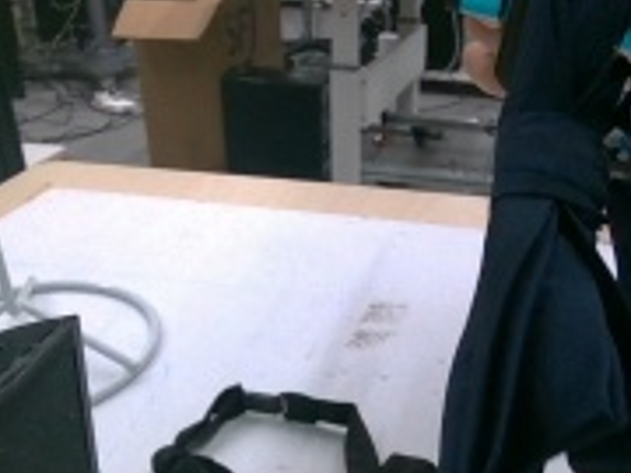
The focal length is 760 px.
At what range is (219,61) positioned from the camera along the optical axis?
221.5cm

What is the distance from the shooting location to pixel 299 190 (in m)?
0.610

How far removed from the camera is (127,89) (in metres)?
3.307

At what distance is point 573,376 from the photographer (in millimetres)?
109

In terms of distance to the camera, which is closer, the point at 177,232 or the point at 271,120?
the point at 177,232

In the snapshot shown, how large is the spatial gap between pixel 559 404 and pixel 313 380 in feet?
0.902

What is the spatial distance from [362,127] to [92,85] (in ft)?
5.260

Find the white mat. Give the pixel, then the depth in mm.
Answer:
(338,292), 458 mm

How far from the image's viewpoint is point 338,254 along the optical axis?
1.665 feet

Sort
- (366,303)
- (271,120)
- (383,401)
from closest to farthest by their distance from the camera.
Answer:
(383,401) → (366,303) → (271,120)

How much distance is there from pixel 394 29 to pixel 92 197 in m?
2.291

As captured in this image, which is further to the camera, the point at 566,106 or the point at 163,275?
the point at 163,275

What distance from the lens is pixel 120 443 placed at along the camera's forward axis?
339mm

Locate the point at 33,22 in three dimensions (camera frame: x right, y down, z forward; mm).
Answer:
(-1267, -960, 3667)

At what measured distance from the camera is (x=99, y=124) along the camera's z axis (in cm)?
297.7

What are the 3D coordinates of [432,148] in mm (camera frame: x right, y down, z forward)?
(421, -306, 2703)

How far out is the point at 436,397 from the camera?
14.23 inches

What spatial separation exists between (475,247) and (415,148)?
7.308ft

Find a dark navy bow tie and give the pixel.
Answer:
(566, 362)
